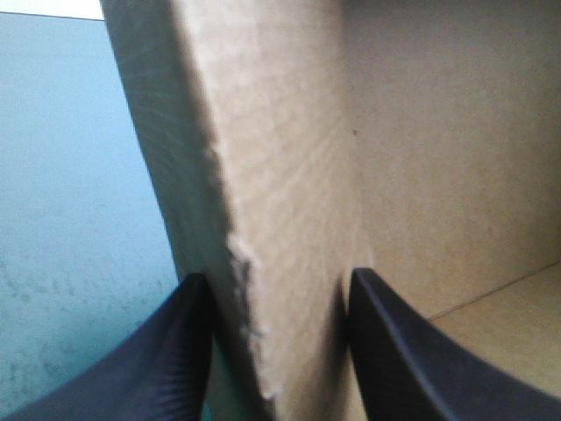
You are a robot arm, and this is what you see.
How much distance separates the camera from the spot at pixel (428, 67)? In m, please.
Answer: 0.194 m
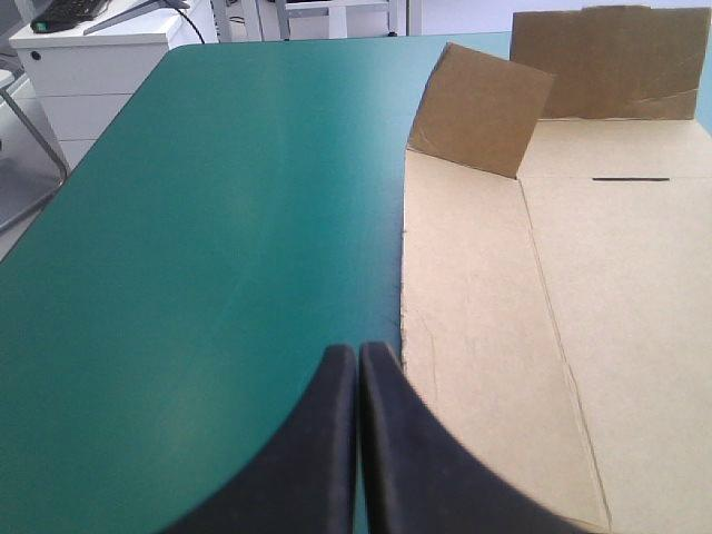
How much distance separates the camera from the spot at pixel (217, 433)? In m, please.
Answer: 0.302 m
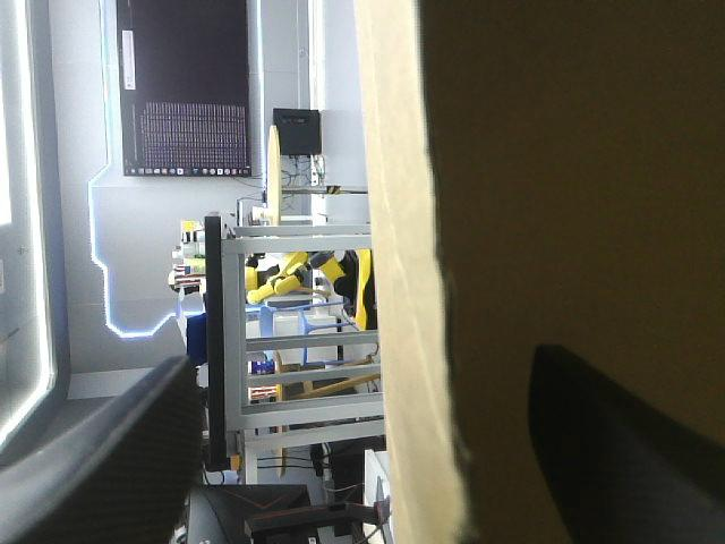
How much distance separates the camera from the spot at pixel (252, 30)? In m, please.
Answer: 4.489 m
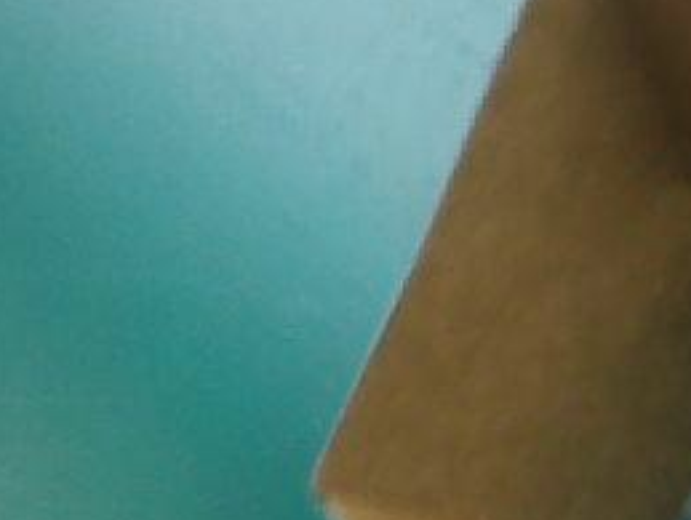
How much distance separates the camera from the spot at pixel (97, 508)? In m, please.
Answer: 0.402 m
